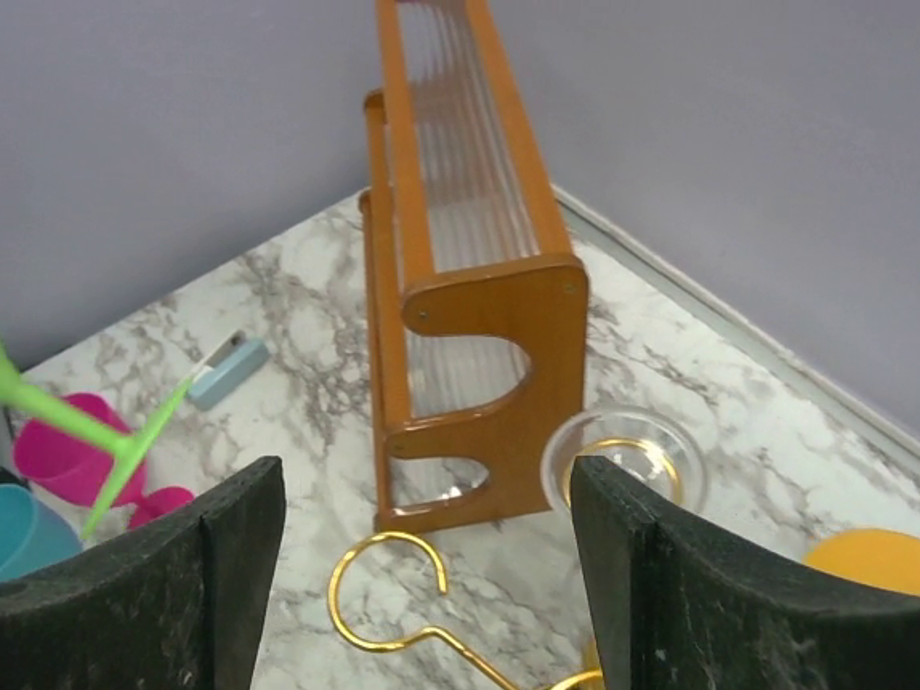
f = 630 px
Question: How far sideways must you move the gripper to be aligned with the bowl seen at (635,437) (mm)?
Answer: 88 mm right

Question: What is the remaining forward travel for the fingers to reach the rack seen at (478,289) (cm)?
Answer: roughly 18.7 cm

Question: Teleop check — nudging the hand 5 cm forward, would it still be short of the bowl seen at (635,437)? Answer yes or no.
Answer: yes

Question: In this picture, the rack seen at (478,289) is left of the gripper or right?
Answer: right

